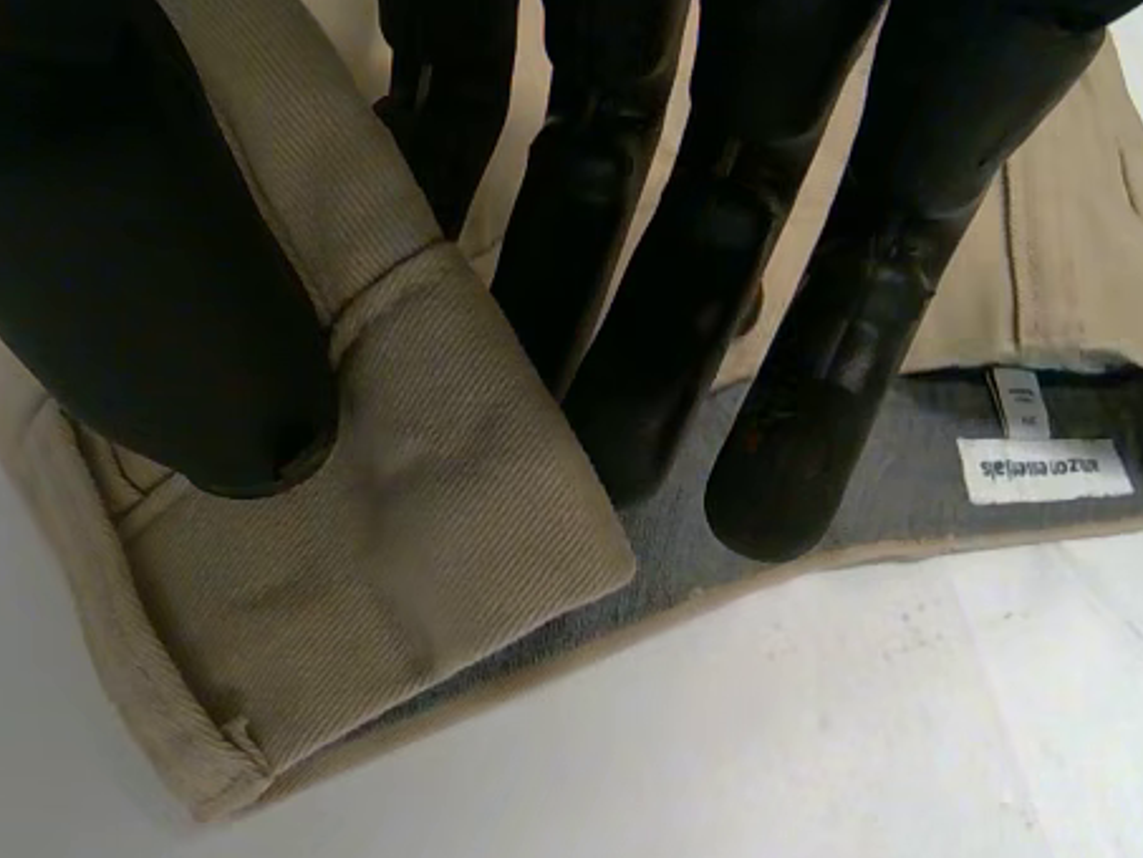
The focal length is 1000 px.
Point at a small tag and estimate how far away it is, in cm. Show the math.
Location: (1020, 402)
Opposite edges: (1012, 369), (1029, 438)
Span in the image = √((1029 − 1012)² + (438 − 369)²) = 71 px
Physical span ≈ 2.0 cm
Depth = focal length × physical span ÷ span in the image = 1000 × 2.0 ÷ 71 = 28.2 cm
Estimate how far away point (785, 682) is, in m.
0.199
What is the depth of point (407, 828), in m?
0.152
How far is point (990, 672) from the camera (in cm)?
23.1
